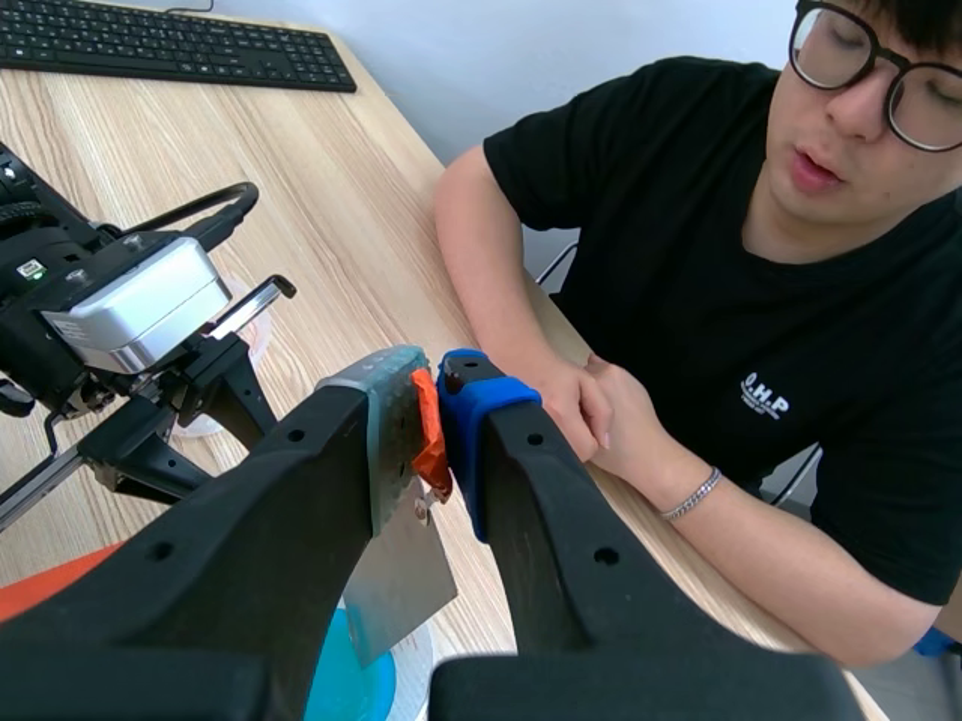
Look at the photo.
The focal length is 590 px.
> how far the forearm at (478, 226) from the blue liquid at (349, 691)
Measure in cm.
42.4 centimetres
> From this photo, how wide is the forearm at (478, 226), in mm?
80 millimetres
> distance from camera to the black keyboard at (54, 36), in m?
0.597 metres
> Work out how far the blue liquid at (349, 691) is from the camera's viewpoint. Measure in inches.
13.3 inches
